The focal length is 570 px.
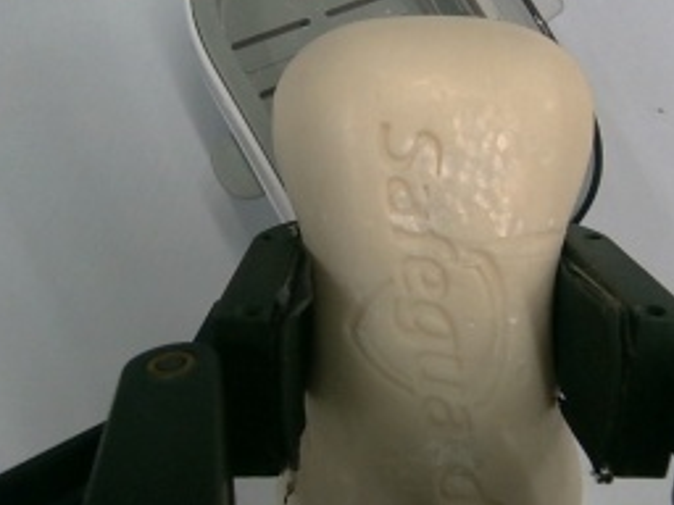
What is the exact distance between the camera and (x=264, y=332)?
73mm

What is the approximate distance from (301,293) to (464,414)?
29 mm

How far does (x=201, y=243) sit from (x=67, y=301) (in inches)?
1.84

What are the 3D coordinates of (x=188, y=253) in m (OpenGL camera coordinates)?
(-0.049, 0.000, -0.196)

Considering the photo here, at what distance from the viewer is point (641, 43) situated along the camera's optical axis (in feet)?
0.680

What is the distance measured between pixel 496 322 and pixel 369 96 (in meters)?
0.037

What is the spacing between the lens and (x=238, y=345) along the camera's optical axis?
0.243ft

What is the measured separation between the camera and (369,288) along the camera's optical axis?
0.082m

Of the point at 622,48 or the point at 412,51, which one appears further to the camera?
the point at 622,48

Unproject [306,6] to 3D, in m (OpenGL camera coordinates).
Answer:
(-0.009, 0.073, -0.168)

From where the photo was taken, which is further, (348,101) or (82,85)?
(82,85)

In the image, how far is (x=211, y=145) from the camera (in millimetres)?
199

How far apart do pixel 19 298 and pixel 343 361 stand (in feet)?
0.493

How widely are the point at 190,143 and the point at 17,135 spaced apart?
2.25 inches

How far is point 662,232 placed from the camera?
0.660 ft

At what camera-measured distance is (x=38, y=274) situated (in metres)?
0.194

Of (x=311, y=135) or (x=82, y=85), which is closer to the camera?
(x=311, y=135)

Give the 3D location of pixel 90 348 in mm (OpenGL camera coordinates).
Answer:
(-80, -31, -192)

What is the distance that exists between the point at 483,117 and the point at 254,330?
0.042 metres

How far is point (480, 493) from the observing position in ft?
0.271

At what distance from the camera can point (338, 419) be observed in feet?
0.285
